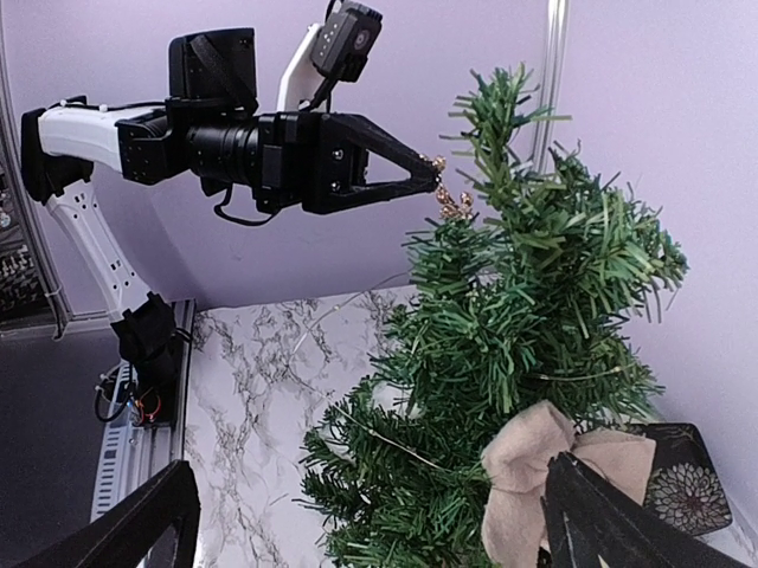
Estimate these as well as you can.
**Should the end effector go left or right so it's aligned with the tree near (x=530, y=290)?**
right

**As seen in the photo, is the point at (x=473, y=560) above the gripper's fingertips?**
no

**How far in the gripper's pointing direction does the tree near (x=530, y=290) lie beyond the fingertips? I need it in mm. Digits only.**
63

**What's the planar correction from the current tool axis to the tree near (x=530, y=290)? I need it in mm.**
58 right, 23 up

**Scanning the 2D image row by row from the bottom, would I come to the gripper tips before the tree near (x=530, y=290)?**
yes

